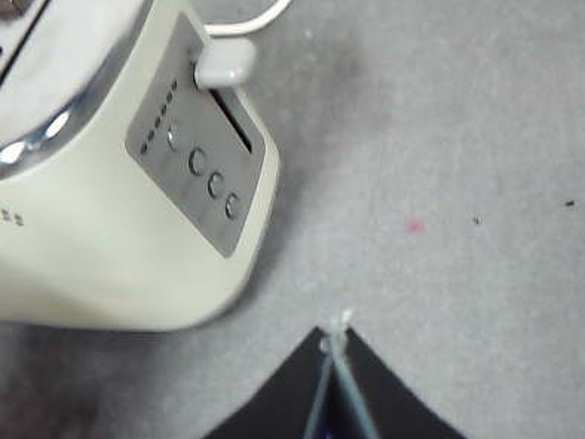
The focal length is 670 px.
Input: I'd like the distance from the camera to point (236, 381).
Output: 38.2 cm
Input: how far away is point (383, 395) from point (466, 235)
Output: 29.3 cm
Input: the camera and point (466, 235) less than 50 cm apart? Reply YES or NO.
Output: YES
Input: How far off is point (474, 0) from point (468, 82)?
Output: 7.7 cm
Input: Find the distance between point (510, 380) and point (236, 381).
Output: 15.0 cm
Input: Please tell me the depth of point (468, 82) as seen from the camera.
Output: 43.6 cm
